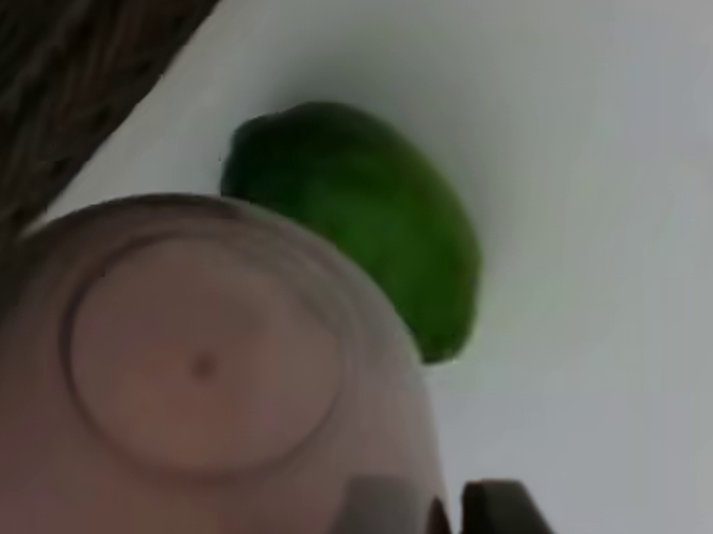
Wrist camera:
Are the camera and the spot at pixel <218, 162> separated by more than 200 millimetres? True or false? True
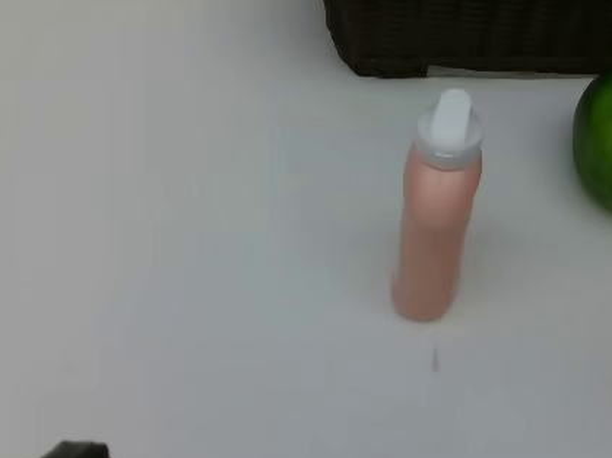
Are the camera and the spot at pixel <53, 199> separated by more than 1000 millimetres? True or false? False
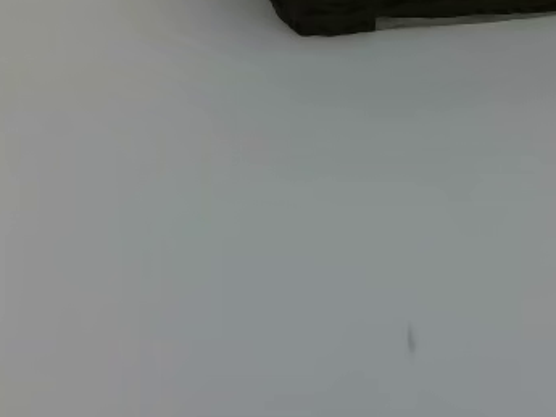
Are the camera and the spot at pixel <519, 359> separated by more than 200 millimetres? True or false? True
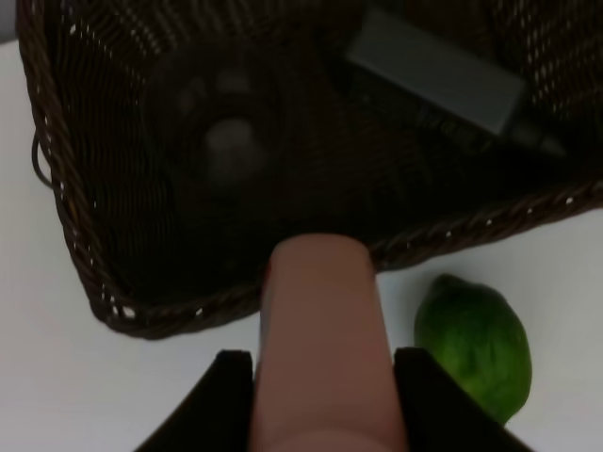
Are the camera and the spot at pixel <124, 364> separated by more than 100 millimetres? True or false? True
